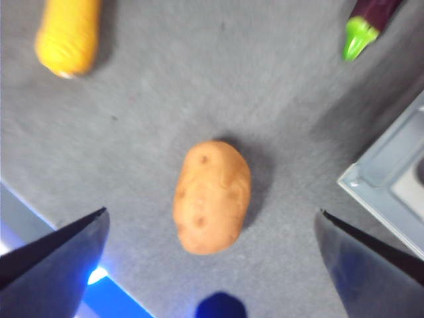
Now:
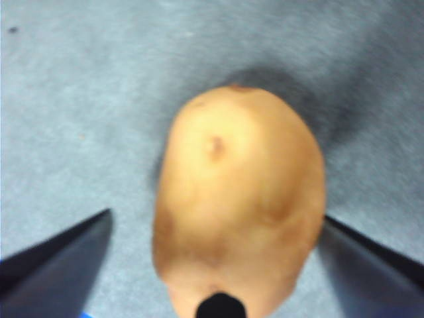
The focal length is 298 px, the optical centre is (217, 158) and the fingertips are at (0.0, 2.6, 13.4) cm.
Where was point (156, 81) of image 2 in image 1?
[178, 142]
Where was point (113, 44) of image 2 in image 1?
[160, 125]
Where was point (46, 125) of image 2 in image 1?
[119, 161]
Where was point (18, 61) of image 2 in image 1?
[114, 131]
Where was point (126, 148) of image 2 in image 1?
[159, 173]
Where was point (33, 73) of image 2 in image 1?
[120, 137]
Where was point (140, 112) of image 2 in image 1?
[168, 156]
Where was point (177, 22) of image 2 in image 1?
[189, 118]
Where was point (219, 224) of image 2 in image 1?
[203, 188]
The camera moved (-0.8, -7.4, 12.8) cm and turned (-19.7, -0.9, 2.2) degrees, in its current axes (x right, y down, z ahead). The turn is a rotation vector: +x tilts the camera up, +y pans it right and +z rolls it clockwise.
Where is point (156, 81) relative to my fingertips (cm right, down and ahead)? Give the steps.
Same point in image 1: (178, 142)
Lens distortion: small
With the camera's turn undone = (178, 142) rotated by (19.7, 0.9, -2.2) degrees = (177, 35)
Parallax in y = 35 − 81 = -46 px
Pixels from centre = 35 − 158 = -123 px
Depth = (focal length × move down − pixels from centre × move ahead) ÷ parallax = (298 × (-7.4) − (-123) × 12.8) ÷ (-46) = (-2205.2 − (-1574.4)) ÷ (-46) = -630.8 ÷ (-46) = 13.7 cm
Right of the camera = (x − centre x) × depth ÷ focal length = (156 − 217) × 13.7 ÷ 298 = -2.8 cm
Down from the camera = (y − centre y) × depth ÷ focal length = (81 − 158) × 13.7 ÷ 298 = -3.5 cm
From the fingertips = (right, down, depth) − fingertips = (-2.8, -3.5, 13.7) − (0.0, 2.6, 13.4) = (-2.8, -6.1, 0.3) cm
Between the fingers? no
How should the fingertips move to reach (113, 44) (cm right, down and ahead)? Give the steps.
Same point in image 1: (160, 125)
Lens distortion: small
With the camera's turn undone = (160, 125) rotated by (19.7, 0.9, -2.2) degrees = (156, 15)
Parallax in x = 156 − 113 = 43 px
Pixels from centre = 156 − 217 = -61 px
Depth = (focal length × move right − pixels from centre × move ahead) ÷ parallax = (298 × (-0.8) − (-61) × 12.8) ÷ 43 = (-238.4 − (-780.8)) ÷ 43 = 542.4 ÷ 43 = 12.6 cm
Right of the camera = (x − centre x) × depth ÷ focal length = (113 − 217) × 12.6 ÷ 298 = -4.4 cm
Down from the camera = (y − centre y) × depth ÷ focal length = (44 − 158) × 12.6 ÷ 298 = -4.8 cm
From the fingertips = (right, down, depth) − fingertips = (-4.4, -4.8, 12.6) − (0.0, 2.6, 13.4) = (-4.4, -7.4, -0.8) cm
Between the fingers? no
